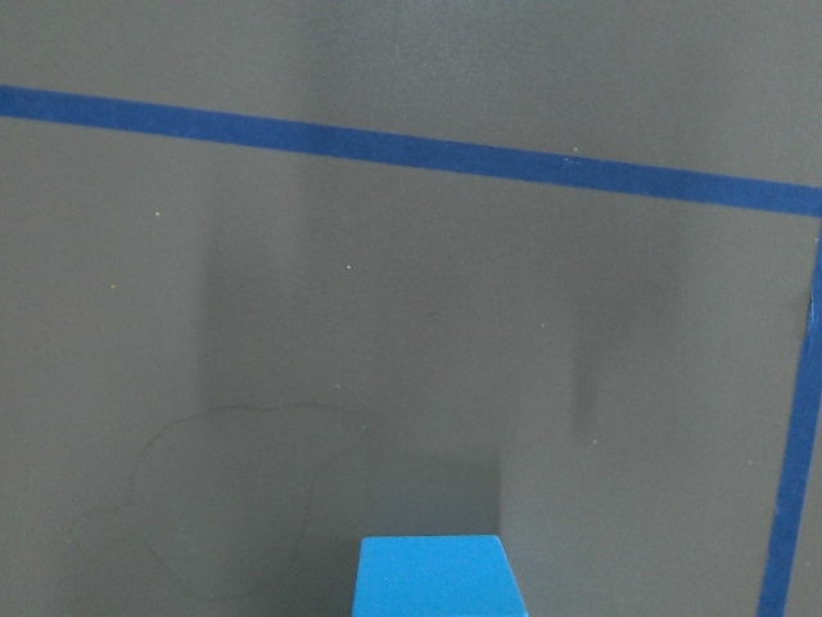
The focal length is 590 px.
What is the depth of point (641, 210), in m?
0.20
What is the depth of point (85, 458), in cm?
20.6
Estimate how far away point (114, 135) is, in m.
0.20
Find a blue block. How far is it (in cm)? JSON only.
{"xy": [412, 575], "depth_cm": 18.0}
